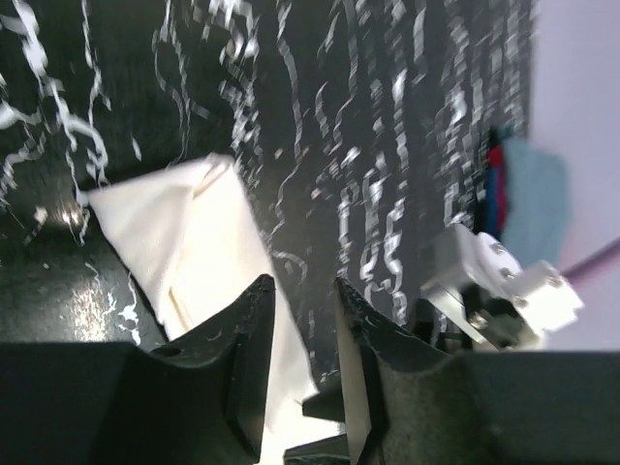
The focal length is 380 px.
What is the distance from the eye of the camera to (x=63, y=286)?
0.646 feet

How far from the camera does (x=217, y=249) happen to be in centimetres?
23.2

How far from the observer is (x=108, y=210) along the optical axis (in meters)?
0.20

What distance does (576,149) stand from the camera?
24.95 inches

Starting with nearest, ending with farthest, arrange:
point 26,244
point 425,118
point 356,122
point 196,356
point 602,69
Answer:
point 196,356, point 26,244, point 356,122, point 425,118, point 602,69

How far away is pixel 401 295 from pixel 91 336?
0.30 meters

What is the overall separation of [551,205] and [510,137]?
0.512 ft

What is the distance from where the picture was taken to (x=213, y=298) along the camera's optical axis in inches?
9.26

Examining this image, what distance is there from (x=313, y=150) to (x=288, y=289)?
11.4 centimetres

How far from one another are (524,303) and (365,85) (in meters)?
0.26

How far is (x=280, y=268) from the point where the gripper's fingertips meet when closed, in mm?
148

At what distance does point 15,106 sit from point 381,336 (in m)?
0.20

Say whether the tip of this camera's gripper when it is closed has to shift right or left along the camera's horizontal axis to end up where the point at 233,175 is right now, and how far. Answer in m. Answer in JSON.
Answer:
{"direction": "left", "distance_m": 0.045}

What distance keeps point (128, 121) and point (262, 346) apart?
0.17 meters

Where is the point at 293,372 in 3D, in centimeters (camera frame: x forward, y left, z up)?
(30.5, 1.5, -11.0)

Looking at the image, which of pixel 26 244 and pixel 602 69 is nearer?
pixel 26 244

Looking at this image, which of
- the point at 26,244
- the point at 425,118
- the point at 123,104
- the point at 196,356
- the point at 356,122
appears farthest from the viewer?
the point at 425,118

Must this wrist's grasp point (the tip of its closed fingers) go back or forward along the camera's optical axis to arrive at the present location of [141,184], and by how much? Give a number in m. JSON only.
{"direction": "forward", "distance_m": 0.047}

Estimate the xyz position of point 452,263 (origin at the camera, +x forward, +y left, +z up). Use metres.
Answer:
(0.156, -0.058, -0.012)

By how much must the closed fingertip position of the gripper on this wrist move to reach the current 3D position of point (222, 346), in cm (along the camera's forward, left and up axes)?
(-7.1, 1.7, -0.4)

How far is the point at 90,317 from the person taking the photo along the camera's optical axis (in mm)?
207

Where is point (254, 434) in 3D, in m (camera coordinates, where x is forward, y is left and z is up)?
(0.089, 0.014, -0.047)

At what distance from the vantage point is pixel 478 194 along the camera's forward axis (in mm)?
520

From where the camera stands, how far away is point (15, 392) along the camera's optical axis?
0.03m

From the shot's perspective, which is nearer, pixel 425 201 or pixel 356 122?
pixel 356 122

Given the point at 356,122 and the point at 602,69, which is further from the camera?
the point at 602,69

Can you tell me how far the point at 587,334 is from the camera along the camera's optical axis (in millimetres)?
676
